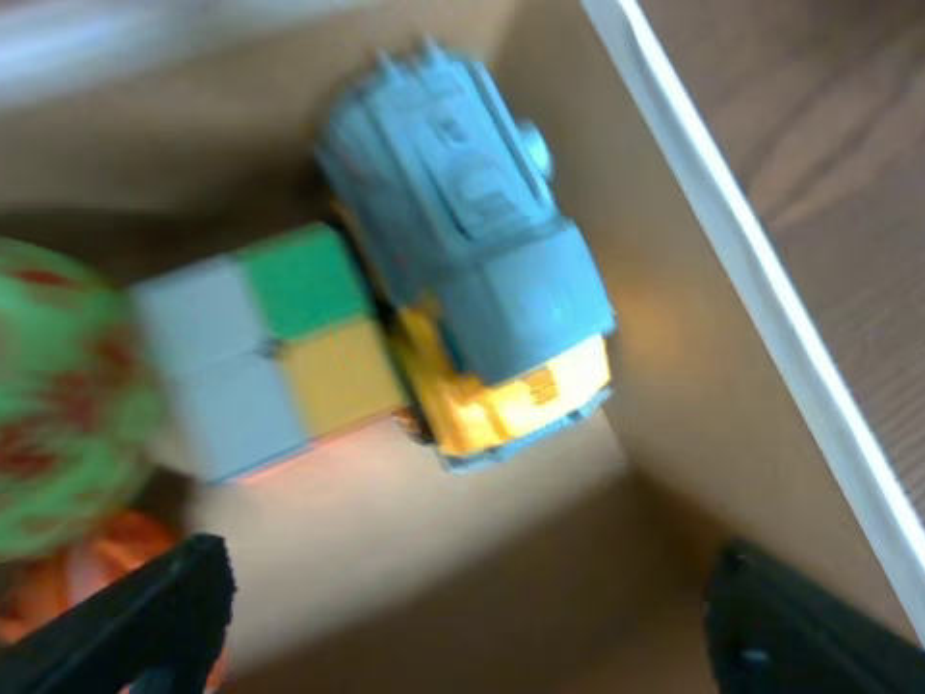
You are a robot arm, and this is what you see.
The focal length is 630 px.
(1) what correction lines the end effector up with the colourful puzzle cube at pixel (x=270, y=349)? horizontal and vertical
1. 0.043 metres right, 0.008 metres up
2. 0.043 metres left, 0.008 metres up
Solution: 2.
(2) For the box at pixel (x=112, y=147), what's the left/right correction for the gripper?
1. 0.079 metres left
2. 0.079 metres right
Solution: 1.
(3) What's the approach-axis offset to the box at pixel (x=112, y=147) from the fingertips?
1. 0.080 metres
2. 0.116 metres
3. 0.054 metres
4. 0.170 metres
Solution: 1.
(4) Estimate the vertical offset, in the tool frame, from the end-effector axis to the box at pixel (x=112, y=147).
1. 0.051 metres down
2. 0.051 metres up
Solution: 2.
